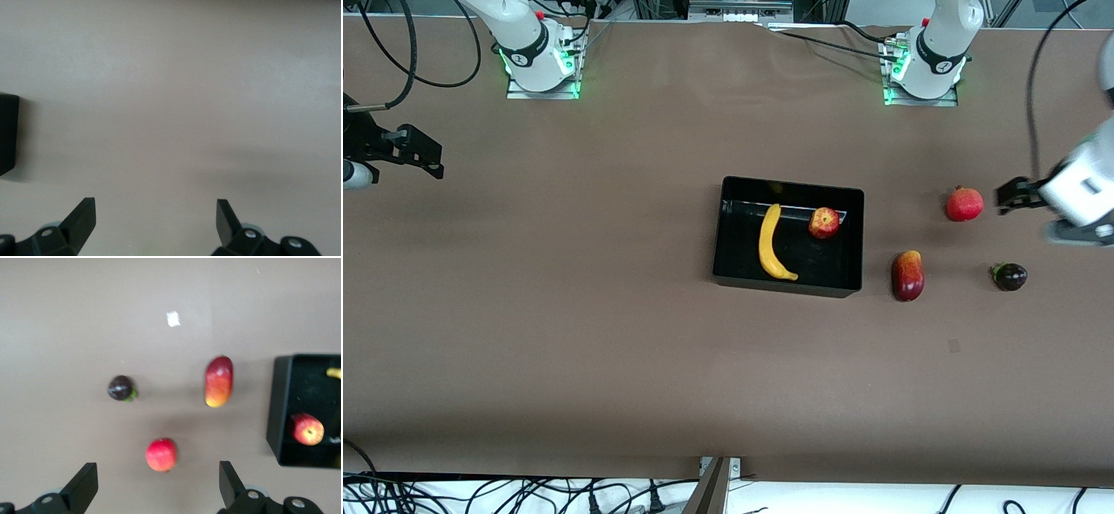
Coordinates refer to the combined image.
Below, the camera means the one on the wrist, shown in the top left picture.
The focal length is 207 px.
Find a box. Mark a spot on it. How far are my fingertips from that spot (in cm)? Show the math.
Where the fingertips would meet: at (158, 203), depth: about 16.4 cm
Box: at (7, 133), depth: about 54.8 cm
Forward = object depth - fingertip depth = 54.8 - 16.4 = 38.4 cm
Right of the fingertips: about -43.1 cm
Down from the fingertips: about -4.7 cm
Total distance = sqrt(forward^2 + right^2 + down^2) = sqrt(38.4^2 + (-43.1)^2 + (-4.7)^2) = 57.9 cm
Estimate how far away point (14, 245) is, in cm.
10.2
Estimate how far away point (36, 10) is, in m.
0.541
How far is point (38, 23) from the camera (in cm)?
54.6
